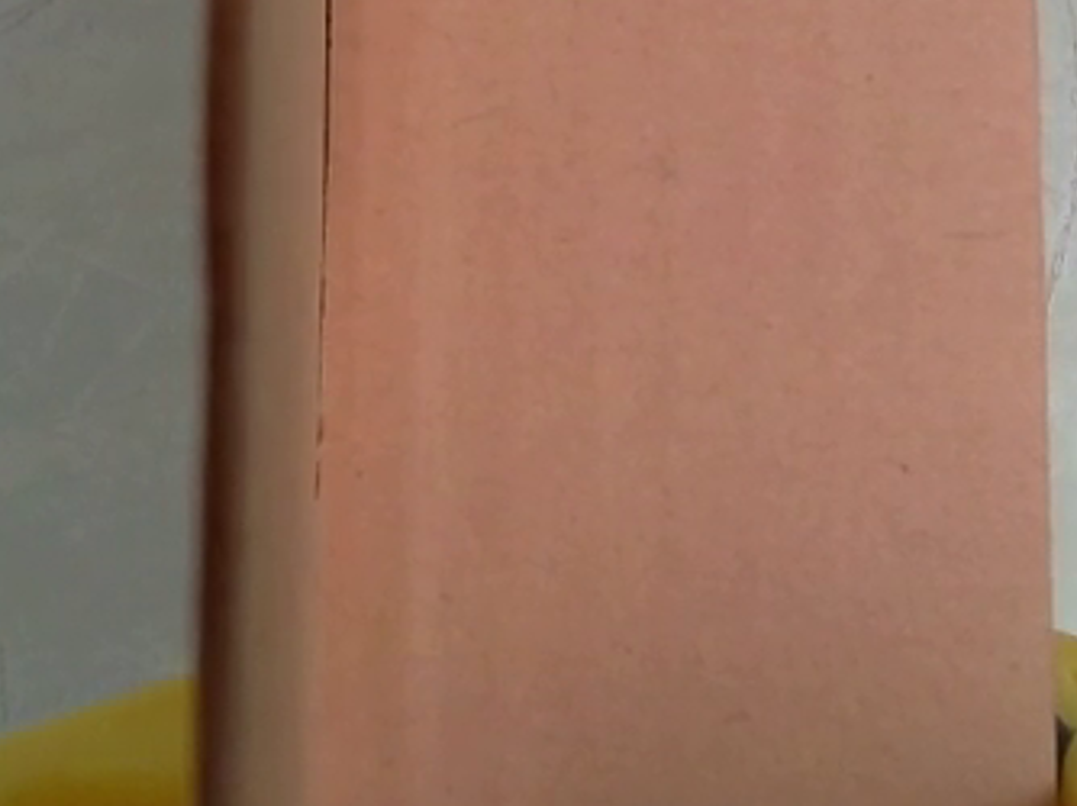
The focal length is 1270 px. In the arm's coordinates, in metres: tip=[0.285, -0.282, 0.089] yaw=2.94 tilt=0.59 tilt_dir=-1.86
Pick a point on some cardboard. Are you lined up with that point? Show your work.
Cardboard: at (630, 530)
Where the gripper would land: (676, 699)
Offset right in the image ≈ -0.004 m
Offset up in the image ≈ 0.015 m
Image right, in the arm's axes = (cos(yaw), sin(yaw)) = (cos(2.94), sin(2.94)) = (-0.980, 0.200)
Image up, in the arm's axes = (-sin(yaw), cos(yaw)) = (-0.200, -0.980)
Move = offset right × image right + offset up × image up = -0.004 × (-0.980, 0.200) + 0.015 × (-0.200, -0.980) = (0.001, -0.015) m
New position = tip + move = (0.285, -0.282) + (0.001, -0.015) = (0.286, -0.297) m
Distance to move = √(0.001² + (-0.015)²) = 0.015 m
Lined up (within 0.02 m)? 0.015 < 0.02, so yes
